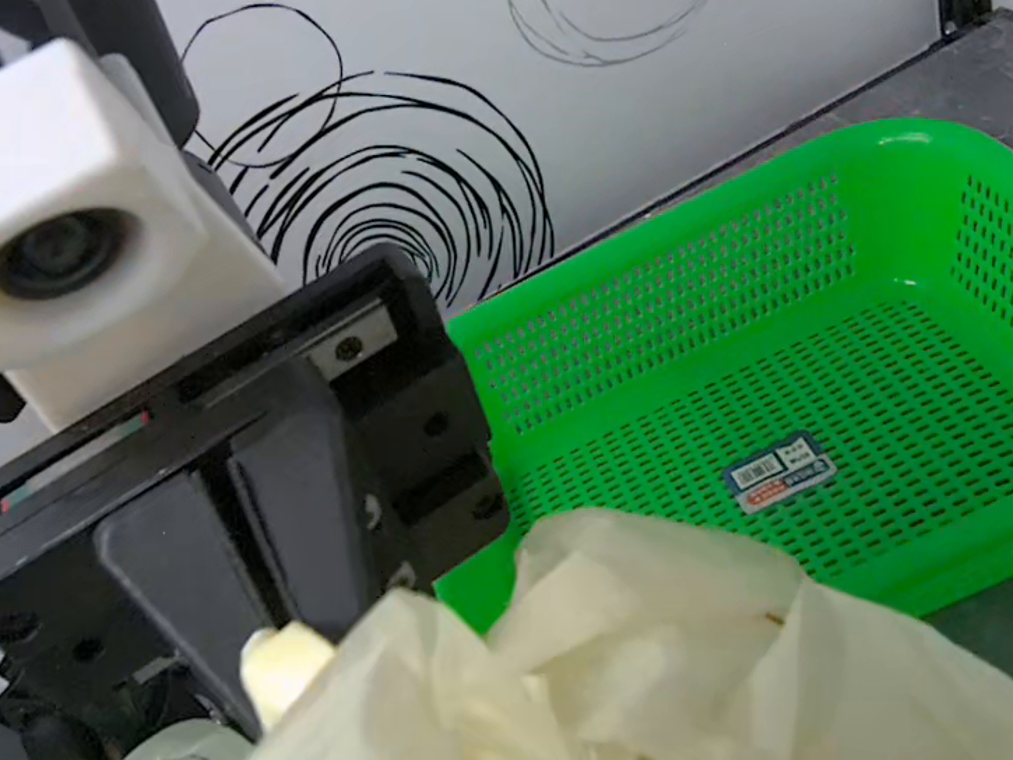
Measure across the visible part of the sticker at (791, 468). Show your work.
Actual size ≈ 5.8 cm
Opposite edges: (732, 499), (824, 451)
Size in pixels = √((824 - 732)² + (499 - 451)²) = 104 px
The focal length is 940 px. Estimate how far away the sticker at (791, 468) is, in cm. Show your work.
Distance from the camera = focal length × actual size / size in pixels = 940 × 5.8 / 104 = 52.4 cm
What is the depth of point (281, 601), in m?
0.15
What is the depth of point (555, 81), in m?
0.76
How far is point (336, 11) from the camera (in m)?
0.68
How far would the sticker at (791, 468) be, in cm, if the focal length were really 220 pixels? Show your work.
Distance from the camera = focal length × actual size / size in pixels = 220 × 5.8 / 104 = 12.3 cm
